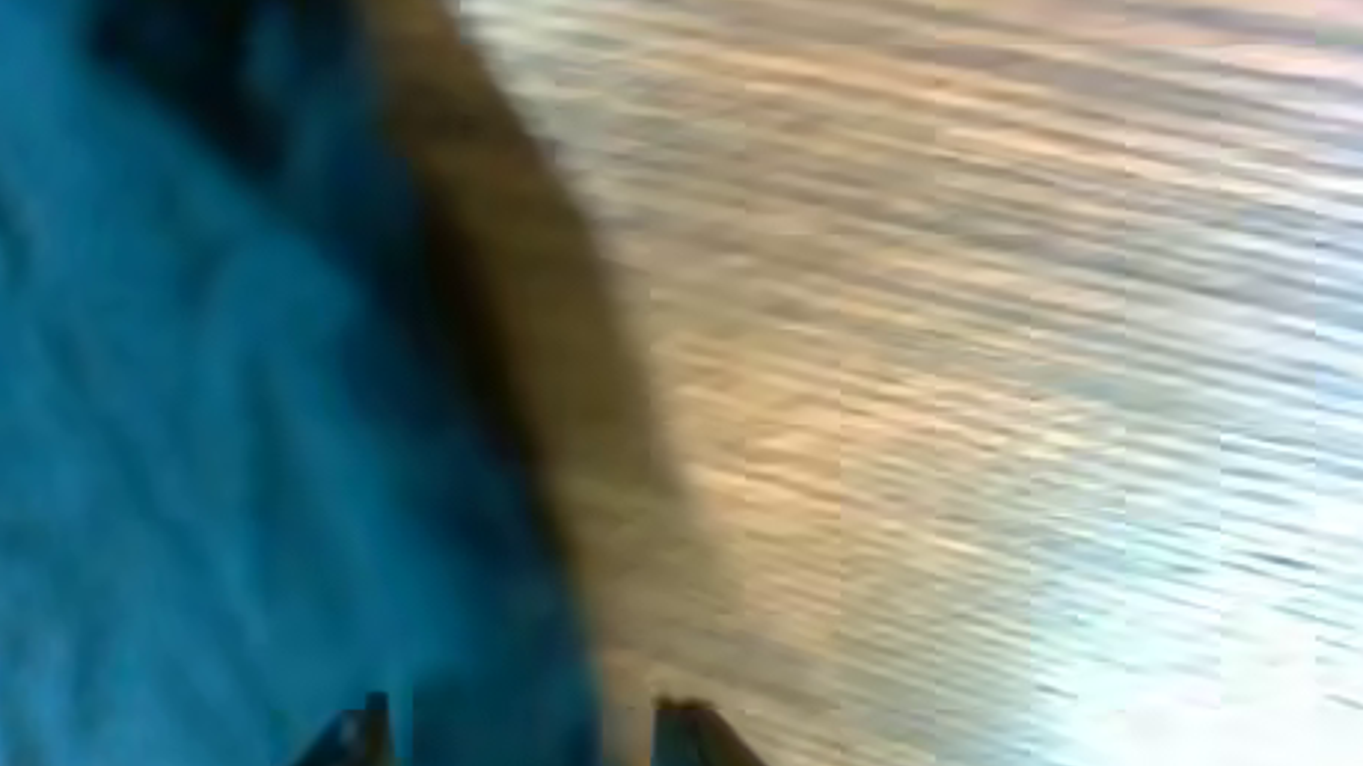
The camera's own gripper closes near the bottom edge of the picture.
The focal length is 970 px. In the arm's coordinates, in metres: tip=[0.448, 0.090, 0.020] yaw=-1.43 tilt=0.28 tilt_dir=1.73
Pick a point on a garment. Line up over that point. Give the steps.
Garment: pixel (69, 506)
Where the gripper would land: (607, 580)
Error right in the picture ≈ -0.080 m
Error up in the picture ≈ -0.003 m
Picture right, in the arm's axes = (cos(yaw), sin(yaw)) = (cos(-1.43), sin(-1.43)) = (0.140, -0.990)
Picture up, in the arm's axes = (-sin(yaw), cos(yaw)) = (0.990, 0.140)
Move = error right × picture right + error up × picture up = -0.080 × (0.140, -0.990) + (-0.003) × (0.990, 0.140) = (-0.014, 0.079) m
Target = tip + move = (0.448, 0.090) + (-0.014, 0.079) = (0.434, 0.169) m
Length of the move = √((-0.014)² + 0.079²) = 0.080 m
Lined up before moving (within 0.02 m)? 0.080 ≥ 0.02, so no
